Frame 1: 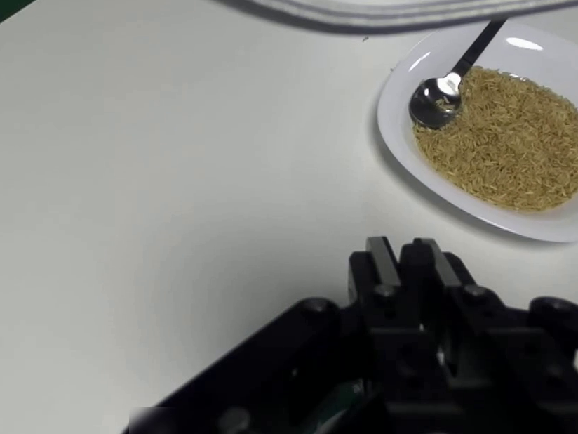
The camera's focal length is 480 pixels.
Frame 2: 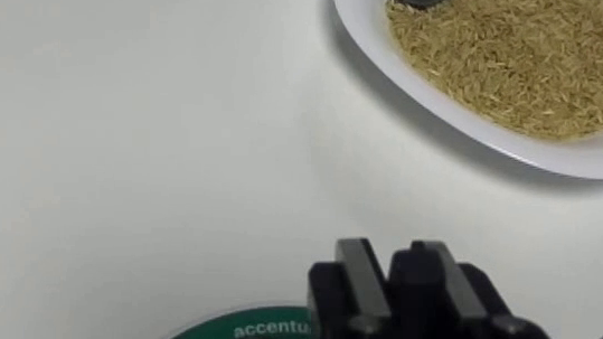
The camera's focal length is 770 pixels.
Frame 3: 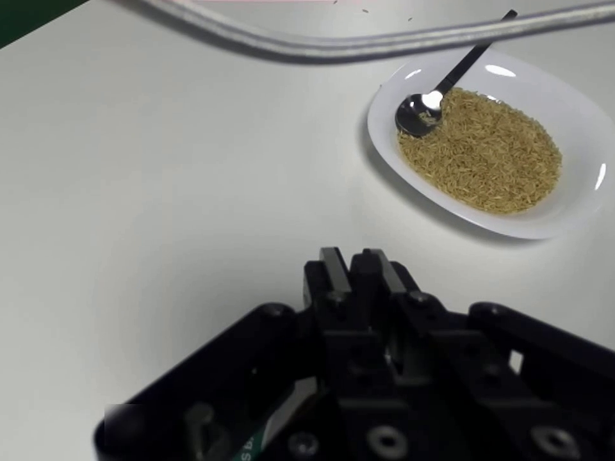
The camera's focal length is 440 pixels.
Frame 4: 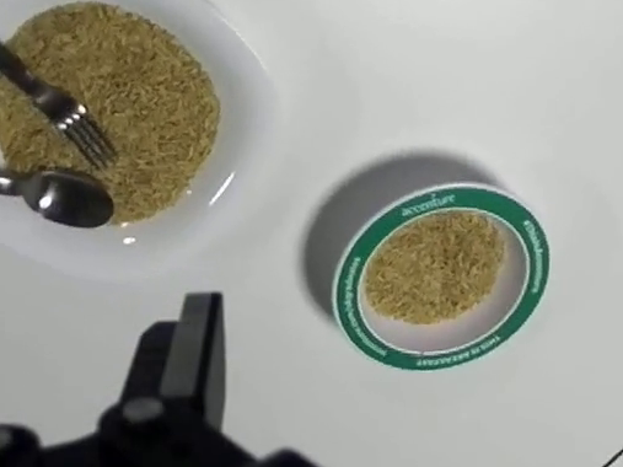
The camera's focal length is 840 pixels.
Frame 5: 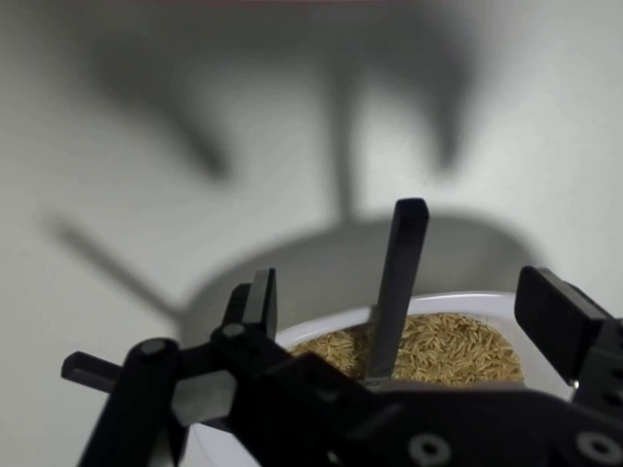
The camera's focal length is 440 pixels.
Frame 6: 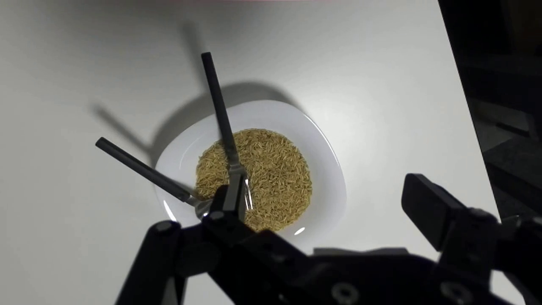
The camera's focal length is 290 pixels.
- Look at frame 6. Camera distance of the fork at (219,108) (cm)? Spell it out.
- twenty-nine centimetres
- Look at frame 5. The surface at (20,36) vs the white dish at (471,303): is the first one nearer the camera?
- yes
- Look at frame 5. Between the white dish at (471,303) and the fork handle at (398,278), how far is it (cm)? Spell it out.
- five centimetres
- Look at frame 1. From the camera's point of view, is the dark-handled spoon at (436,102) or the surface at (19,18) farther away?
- the surface at (19,18)
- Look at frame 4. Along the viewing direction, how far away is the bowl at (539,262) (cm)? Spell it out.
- sixty-three centimetres
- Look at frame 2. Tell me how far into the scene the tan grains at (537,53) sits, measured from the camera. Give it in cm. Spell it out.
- forty-three centimetres
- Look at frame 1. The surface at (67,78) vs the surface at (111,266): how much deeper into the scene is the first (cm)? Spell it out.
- nine centimetres
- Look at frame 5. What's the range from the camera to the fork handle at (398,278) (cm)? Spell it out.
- fifteen centimetres
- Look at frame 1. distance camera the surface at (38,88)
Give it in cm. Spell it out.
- forty-four centimetres
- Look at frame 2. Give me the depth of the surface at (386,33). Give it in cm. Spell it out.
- forty-two centimetres
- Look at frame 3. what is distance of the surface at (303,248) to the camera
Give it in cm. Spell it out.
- thirty-seven centimetres
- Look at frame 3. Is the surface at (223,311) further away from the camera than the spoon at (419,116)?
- no
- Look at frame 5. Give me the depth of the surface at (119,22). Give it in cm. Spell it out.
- fifteen centimetres
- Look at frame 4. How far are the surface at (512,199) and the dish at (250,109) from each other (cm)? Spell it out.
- twenty centimetres
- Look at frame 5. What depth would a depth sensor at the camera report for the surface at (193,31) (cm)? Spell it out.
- sixteen centimetres
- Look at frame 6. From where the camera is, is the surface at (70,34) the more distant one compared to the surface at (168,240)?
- yes
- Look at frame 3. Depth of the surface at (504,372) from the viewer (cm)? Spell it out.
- nine centimetres
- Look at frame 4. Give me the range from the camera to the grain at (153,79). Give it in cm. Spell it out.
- fifty-four centimetres
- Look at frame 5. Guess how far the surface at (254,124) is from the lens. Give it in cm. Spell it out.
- eighteen centimetres
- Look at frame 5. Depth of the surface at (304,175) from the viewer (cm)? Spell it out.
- nineteen centimetres
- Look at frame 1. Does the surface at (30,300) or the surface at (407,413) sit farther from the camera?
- the surface at (30,300)
